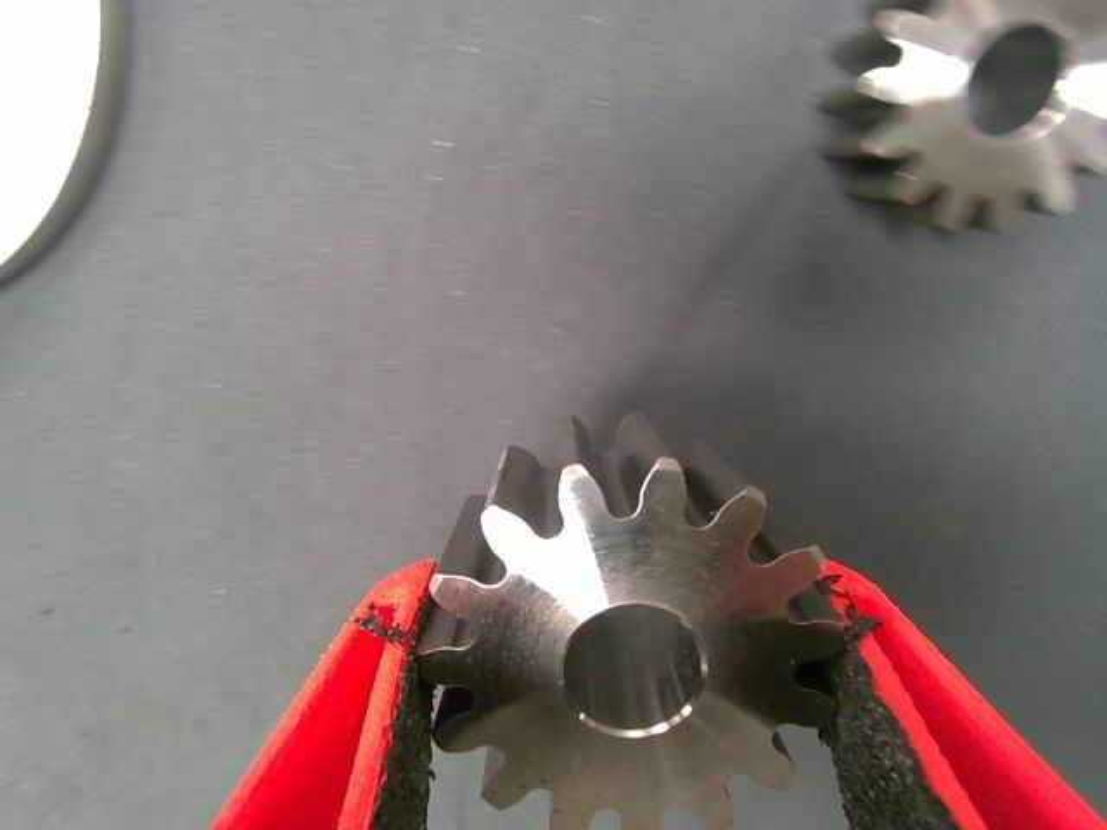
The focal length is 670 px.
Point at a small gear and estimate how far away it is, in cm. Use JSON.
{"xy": [620, 652], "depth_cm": 7.7}
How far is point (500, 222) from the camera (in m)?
0.136
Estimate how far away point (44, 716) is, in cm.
18.3
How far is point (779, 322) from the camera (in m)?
0.142
